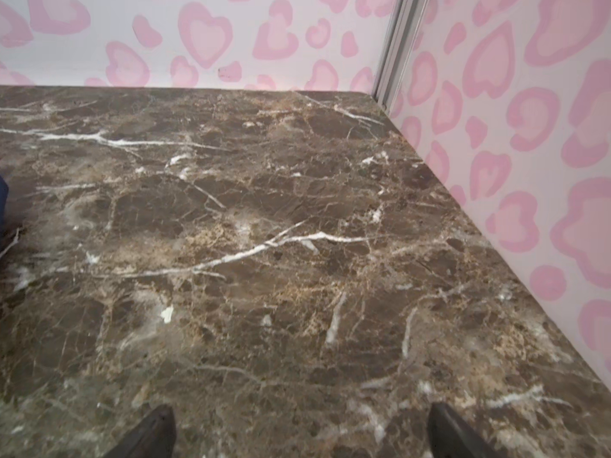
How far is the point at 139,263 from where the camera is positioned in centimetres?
21.8

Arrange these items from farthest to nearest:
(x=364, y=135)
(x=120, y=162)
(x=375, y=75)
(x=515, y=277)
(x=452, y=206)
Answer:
1. (x=375, y=75)
2. (x=364, y=135)
3. (x=452, y=206)
4. (x=120, y=162)
5. (x=515, y=277)

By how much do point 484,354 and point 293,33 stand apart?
455 mm

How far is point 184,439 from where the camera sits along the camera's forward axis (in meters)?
0.15

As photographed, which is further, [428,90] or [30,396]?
[428,90]

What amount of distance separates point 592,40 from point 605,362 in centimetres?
25.9

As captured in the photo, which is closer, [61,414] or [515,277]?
[61,414]

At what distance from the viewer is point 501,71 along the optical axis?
0.34m

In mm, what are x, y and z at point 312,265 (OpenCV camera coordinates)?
(6, 28, 241)

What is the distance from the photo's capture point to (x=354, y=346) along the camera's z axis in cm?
20.0

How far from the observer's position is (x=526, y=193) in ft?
1.04

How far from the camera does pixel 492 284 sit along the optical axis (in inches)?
9.95

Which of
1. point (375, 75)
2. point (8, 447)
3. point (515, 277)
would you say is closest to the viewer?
point (8, 447)

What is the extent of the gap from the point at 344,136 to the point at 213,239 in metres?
0.23

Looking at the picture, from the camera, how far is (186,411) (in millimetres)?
160

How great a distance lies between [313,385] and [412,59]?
485 mm

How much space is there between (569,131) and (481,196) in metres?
0.11

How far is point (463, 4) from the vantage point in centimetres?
37.5

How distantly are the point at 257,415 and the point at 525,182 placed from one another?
0.34m

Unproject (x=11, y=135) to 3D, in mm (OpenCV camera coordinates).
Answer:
(-309, -91, 297)

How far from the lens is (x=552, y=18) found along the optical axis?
283mm

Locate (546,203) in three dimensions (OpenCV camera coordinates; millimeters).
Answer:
(244, -24, 299)

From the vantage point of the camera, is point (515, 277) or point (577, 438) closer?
point (577, 438)
